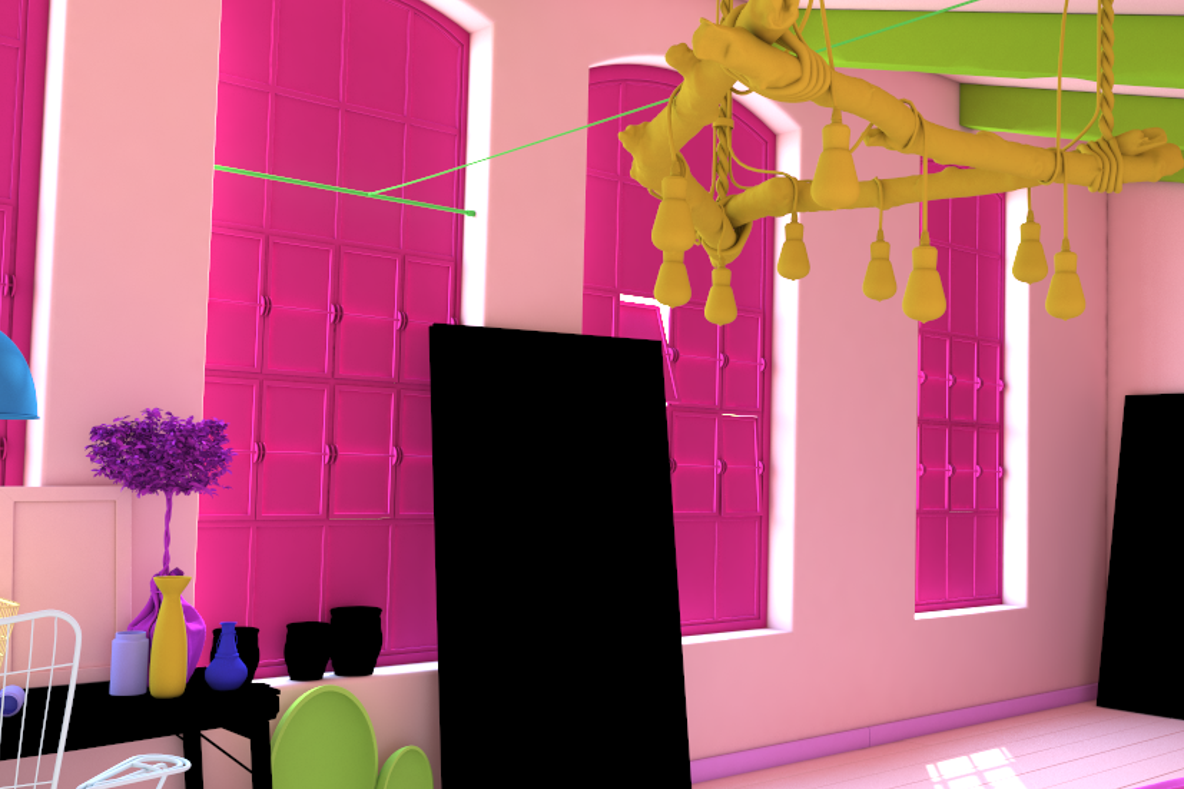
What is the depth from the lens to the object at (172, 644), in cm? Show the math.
Edge pixels: (172, 576), (167, 698)
Real size parallel to the image plane ≈ 39.9 cm
Size in pixels = √((172 − 167)² + (698 − 576)²) = 122 px
Focal length ≈ 1270 px
Depth = focal length × real size / size in pixels = 1270 × 39.9 / 122 = 415.4 cm
